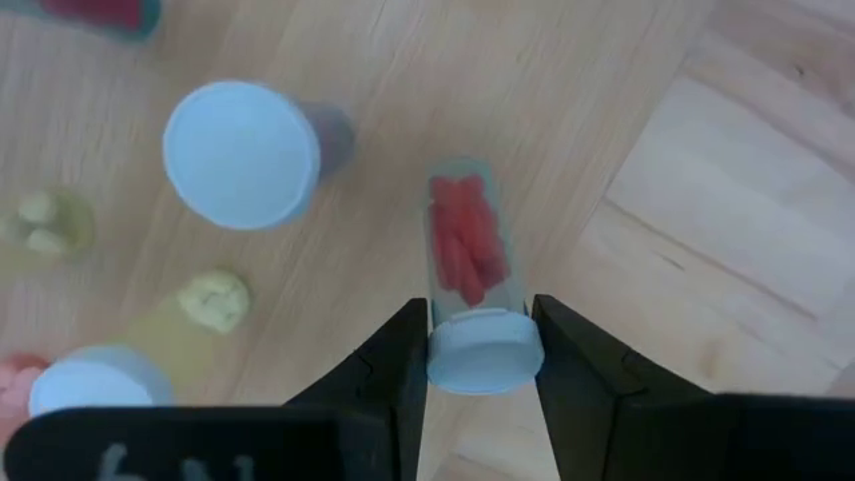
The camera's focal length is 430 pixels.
> Which half of the photo would you search to find the white cap at pixel (242, 147), right or left?
Left.
> Seen from behind a backlit sign showing this photo, does the small bottle at pixel (485, 360) appear to the right or left of the white cap at pixel (242, 147)?
Left.
